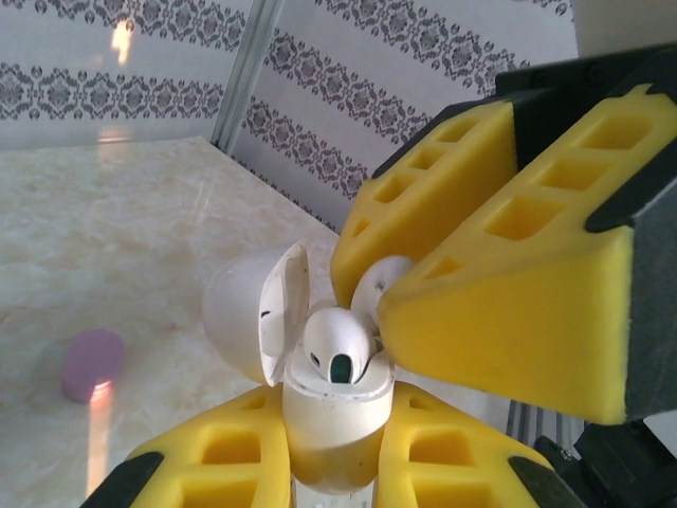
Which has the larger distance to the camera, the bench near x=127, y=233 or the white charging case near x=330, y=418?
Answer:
The bench
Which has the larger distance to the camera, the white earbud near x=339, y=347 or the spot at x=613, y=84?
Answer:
The spot at x=613, y=84
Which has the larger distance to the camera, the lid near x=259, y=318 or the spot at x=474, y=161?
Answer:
The spot at x=474, y=161
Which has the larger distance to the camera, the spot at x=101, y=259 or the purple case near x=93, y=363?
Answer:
The spot at x=101, y=259
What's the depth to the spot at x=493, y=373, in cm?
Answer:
6.9 centimetres
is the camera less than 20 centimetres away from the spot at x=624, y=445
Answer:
No
